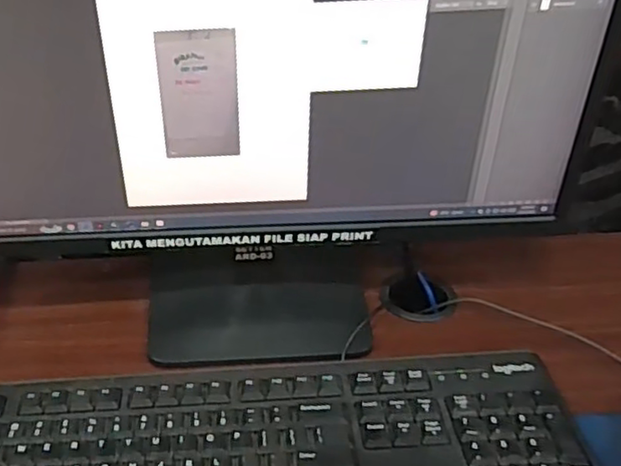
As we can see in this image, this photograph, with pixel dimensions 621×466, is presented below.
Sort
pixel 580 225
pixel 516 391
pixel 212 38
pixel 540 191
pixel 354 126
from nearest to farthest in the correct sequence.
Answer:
pixel 212 38 < pixel 516 391 < pixel 540 191 < pixel 354 126 < pixel 580 225

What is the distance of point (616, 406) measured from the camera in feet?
1.634

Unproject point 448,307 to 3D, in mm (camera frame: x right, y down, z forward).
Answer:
(119, 65, 581)

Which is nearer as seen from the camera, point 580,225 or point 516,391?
point 516,391

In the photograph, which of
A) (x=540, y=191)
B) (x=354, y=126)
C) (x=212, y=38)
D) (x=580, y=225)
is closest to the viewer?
(x=212, y=38)

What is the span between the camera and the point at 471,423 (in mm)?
454

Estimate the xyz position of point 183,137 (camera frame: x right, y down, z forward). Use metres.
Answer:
(-0.095, -0.071, 0.466)

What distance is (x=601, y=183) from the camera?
2.198ft

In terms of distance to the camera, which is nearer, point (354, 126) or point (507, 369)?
point (507, 369)

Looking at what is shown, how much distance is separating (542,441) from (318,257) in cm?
23.7

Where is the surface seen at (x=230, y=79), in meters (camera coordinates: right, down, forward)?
(-0.057, -0.108, 0.446)

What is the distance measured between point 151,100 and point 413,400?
285 mm

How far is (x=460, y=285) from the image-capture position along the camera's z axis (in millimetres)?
596

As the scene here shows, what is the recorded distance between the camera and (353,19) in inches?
17.06

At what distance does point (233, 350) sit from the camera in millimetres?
522

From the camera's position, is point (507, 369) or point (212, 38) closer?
point (212, 38)

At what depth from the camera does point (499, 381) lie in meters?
0.487

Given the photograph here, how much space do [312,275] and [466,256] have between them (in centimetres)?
14.1

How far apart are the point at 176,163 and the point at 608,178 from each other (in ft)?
1.415

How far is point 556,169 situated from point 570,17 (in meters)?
0.116

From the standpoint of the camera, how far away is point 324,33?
0.435 metres

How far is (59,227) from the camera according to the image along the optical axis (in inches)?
19.49

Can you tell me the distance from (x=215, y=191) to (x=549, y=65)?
0.253 meters
